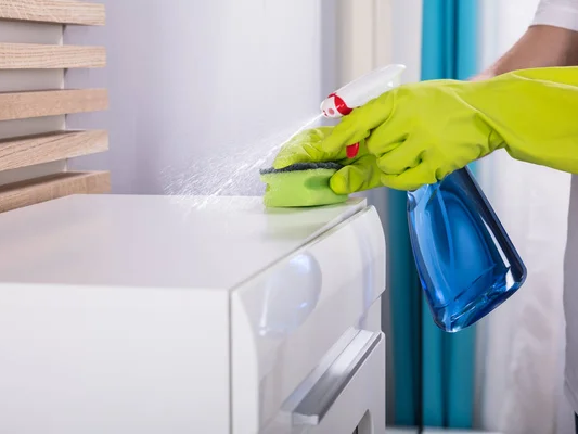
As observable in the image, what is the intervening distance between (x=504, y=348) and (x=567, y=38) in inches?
41.9

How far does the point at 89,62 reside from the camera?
1265 millimetres

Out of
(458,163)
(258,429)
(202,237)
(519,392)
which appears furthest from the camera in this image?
(519,392)

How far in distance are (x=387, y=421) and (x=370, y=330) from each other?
1.48m

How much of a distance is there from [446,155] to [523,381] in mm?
1457

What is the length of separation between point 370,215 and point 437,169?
92 mm

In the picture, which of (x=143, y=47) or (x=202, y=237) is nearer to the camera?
(x=202, y=237)

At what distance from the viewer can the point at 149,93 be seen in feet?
4.92

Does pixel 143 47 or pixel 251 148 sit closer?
pixel 143 47

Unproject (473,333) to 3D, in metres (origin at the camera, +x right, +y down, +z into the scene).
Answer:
(0.50, 0.31, 2.25)

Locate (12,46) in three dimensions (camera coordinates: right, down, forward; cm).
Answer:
(-36, -22, 107)

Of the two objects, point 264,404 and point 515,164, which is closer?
point 264,404

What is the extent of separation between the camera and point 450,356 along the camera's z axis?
2.27m

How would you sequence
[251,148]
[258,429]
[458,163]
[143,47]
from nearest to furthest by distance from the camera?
1. [258,429]
2. [458,163]
3. [143,47]
4. [251,148]

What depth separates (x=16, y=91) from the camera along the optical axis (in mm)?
1115

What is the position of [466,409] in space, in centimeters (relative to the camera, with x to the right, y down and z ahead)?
(49, 53, 228)

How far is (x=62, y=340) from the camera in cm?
61

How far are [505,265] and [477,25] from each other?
4.26 ft

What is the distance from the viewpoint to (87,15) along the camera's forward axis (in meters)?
1.25

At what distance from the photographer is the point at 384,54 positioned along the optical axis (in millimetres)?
2291

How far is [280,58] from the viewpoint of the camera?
6.68 feet

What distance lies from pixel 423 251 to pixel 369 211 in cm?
11

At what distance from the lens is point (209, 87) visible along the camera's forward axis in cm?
168
